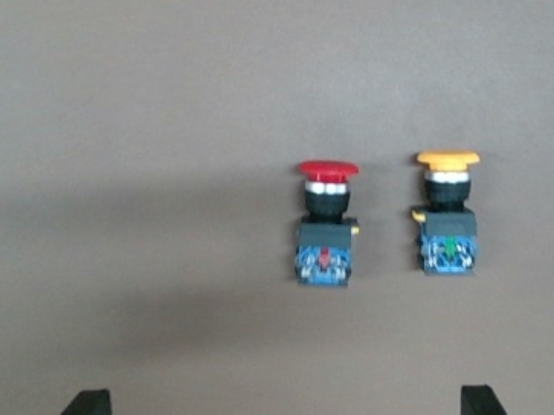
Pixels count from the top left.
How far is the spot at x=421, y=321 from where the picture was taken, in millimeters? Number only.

397

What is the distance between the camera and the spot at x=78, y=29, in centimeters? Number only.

38.9

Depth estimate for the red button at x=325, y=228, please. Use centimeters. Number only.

36.5

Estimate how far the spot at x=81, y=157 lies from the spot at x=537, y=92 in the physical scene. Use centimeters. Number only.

30.4

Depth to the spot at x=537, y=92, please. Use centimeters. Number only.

37.2

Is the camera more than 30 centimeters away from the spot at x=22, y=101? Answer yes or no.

yes

